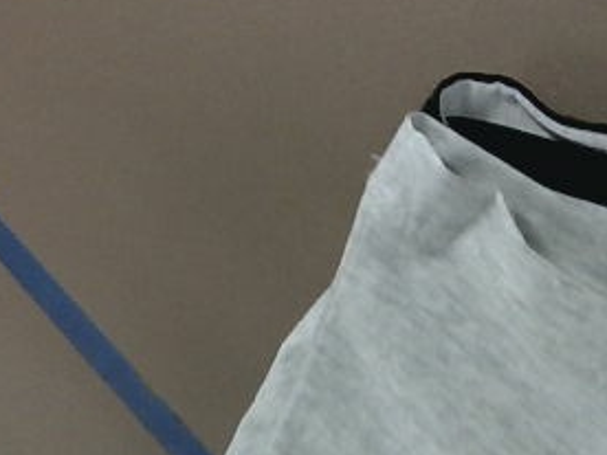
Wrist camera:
Give an estimate of the distance between the point at <56, 392> and the point at <25, 64>.
(A) 4.1in
(B) 34.4in
(C) 16.9in
(D) 8.3in
A
Tell me how far into the scene the point at <522, 311> sits, measured from the camera.
(A) 82.7in
(B) 39.7in
(C) 9.2in
(D) 19.1in
C
Which is the more distant of the point at <25, 64> and the point at <531, 359>?
(A) the point at <531, 359>
(B) the point at <25, 64>
B
